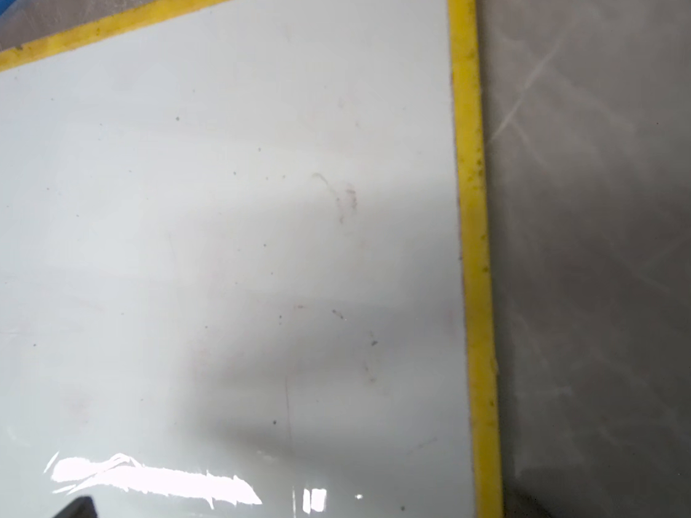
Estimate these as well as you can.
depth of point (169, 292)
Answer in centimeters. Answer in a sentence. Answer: Point (169, 292) sits 12.3 cm from the camera.
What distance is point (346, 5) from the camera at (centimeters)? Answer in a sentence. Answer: In this image, the depth of point (346, 5) is roughly 10.8 cm.
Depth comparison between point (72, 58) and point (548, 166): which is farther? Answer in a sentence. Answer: Between point (72, 58) and point (548, 166), the greater distance from the camera belongs to point (72, 58).
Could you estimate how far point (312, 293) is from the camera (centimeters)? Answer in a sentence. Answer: From where the picture was taken, point (312, 293) is about 11.3 cm away.
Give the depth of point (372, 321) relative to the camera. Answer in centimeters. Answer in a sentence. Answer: Point (372, 321) has a depth from the camera of 10.7 cm.
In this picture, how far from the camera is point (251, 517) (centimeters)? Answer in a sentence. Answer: Point (251, 517) is at a depth of 12.2 cm.
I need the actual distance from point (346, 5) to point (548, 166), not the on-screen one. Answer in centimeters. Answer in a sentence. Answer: Between point (346, 5) and point (548, 166), the distance is 6.2 cm.
